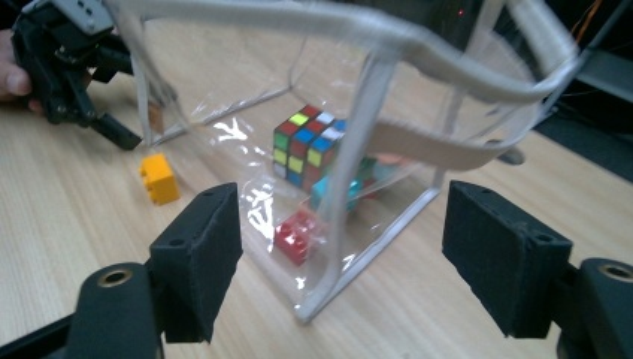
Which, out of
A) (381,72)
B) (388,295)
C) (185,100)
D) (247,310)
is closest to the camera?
(381,72)

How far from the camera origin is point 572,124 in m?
1.740

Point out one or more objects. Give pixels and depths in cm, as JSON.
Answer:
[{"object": "red brick", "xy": [294, 234], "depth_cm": 26.4}, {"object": "yellow brick", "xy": [160, 178], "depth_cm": 27.1}, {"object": "cube", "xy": [305, 145], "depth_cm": 28.5}]

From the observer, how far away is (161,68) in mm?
445

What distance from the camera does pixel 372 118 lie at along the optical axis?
11.6 cm

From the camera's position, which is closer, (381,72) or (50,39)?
(381,72)

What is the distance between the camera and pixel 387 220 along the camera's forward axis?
0.308 meters

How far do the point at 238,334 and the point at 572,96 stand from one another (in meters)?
2.207

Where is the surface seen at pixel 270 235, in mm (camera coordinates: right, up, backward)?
(-39, -47, -282)

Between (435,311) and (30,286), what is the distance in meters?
0.296

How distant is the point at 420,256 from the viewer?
0.933 feet

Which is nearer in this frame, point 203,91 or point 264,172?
point 264,172

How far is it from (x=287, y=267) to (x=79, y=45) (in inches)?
10.40

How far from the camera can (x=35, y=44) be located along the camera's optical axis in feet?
0.908

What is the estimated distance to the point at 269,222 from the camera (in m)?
0.291

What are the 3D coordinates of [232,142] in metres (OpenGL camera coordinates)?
(-0.092, 0.042, -0.358)

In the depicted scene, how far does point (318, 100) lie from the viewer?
1.428 feet

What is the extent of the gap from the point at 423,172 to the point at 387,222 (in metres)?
0.090
